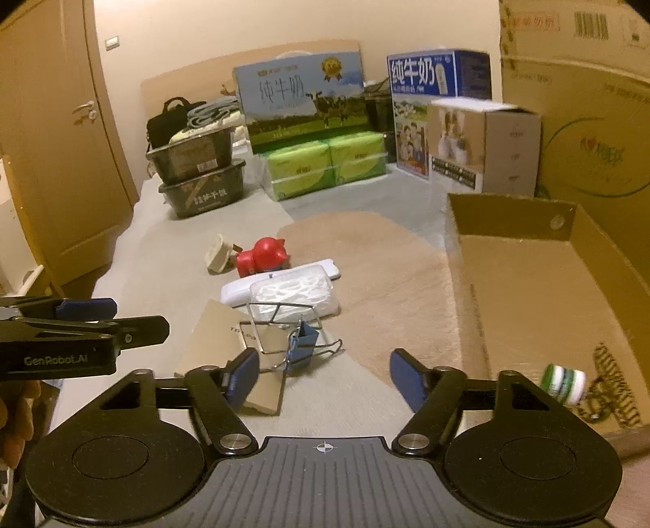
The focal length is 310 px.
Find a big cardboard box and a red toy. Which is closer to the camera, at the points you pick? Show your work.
Big cardboard box: at (544, 288), depth: about 28.3 cm
Red toy: at (267, 255), depth: about 36.5 cm
Depths: 28.3 < 36.5
Closer: big cardboard box
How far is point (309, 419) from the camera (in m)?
0.218
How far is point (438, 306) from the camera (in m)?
0.295
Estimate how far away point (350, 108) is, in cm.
58.6
